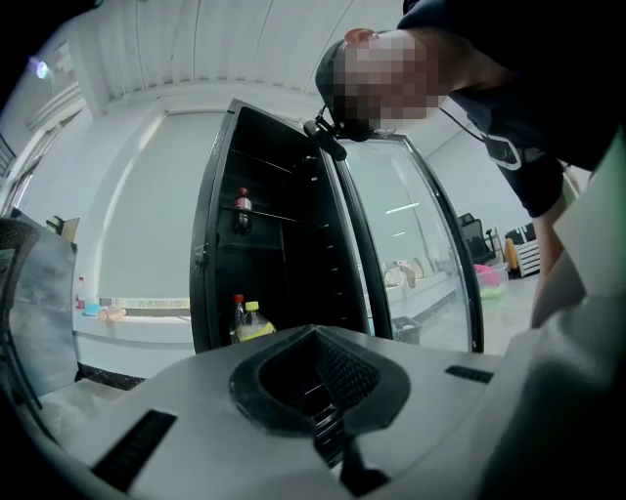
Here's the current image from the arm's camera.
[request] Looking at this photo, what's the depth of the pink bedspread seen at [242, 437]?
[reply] No pink bedspread visible
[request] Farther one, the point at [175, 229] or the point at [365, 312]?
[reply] The point at [175, 229]
